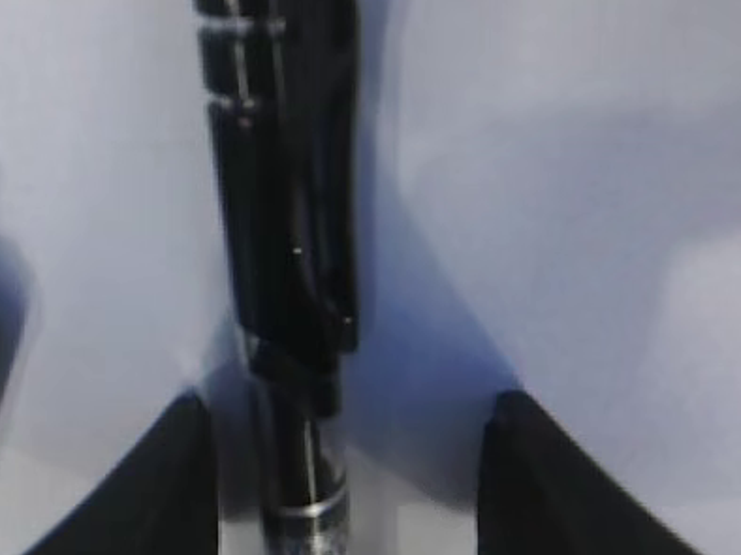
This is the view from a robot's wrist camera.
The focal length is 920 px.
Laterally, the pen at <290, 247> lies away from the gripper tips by 0.5 cm left.
